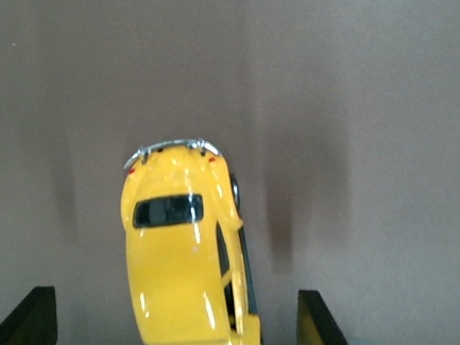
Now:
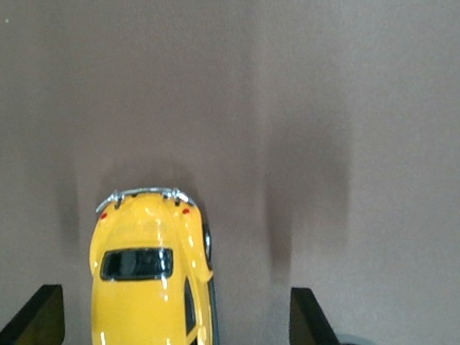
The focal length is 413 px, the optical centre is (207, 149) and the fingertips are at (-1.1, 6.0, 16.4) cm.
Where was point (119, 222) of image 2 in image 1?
[147, 175]
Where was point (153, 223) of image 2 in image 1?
[181, 172]
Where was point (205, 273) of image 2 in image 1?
[235, 221]
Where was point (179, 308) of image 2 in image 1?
[212, 250]
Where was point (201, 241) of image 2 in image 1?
[229, 189]
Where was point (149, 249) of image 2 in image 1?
[178, 197]
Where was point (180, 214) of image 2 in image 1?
[206, 163]
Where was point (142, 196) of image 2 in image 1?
[168, 150]
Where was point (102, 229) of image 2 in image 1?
[131, 184]
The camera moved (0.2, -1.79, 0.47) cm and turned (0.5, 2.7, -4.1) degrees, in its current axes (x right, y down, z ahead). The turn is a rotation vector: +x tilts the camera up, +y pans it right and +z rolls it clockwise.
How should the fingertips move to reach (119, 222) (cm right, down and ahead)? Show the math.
Same point in image 1: (147, 175)
Lens distortion: small
Without the rotation = (147, 175) rotated by (-0.5, -2.7, 4.1) degrees = (125, 174)
Parallax in y = 174 - 222 = -48 px
Pixels from centre = 174 - 149 = 25 px
Depth = (focal length * move down - pixels from centre * move ahead) / parallax = (413 * (-1.79) - 25 * 0.47) / (-48) = (-739.27 - 11.75) / (-48) = -751.02 / (-48) = 15.6 cm
Right of the camera = (x - centre x) * depth / focal length = (119 - 207) * 15.6 / 413 = -3.3 cm
Down from the camera = (y - centre y) * depth / focal length = (222 - 149) * 15.6 / 413 = 2.8 cm
From the fingertips = (right, down, depth) - fingertips = (-3.3, 2.8, 15.6) - (-1.1, 6.0, 16.4) = (-2.2, -3.2, -0.8) cm
Would closing now pinch that exact spot? no
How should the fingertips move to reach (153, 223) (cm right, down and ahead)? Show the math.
Same point in image 1: (181, 172)
Lens distortion: small
Without the rotation = (181, 172) rotated by (-0.5, -2.7, 4.1) degrees = (160, 173)
Parallax in y = 173 - 223 = -50 px
Pixels from centre = 173 - 149 = 24 px
Depth = (focal length * move down - pixels from centre * move ahead) / parallax = (413 * (-1.79) - 24 * 0.47) / (-50) = (-739.27 - 11.28) / (-50) = -750.55 / (-50) = 15.0 cm
Right of the camera = (x - centre x) * depth / focal length = (153 - 207) * 15.0 / 413 = -2.0 cm
Down from the camera = (y - centre y) * depth / focal length = (223 - 149) * 15.0 / 413 = 2.7 cm
From the fingertips = (right, down, depth) - fingertips = (-2.0, 2.7, 15.0) - (-1.1, 6.0, 16.4) = (-0.9, -3.3, -1.4) cm
Would closing now pinch that exact spot? no
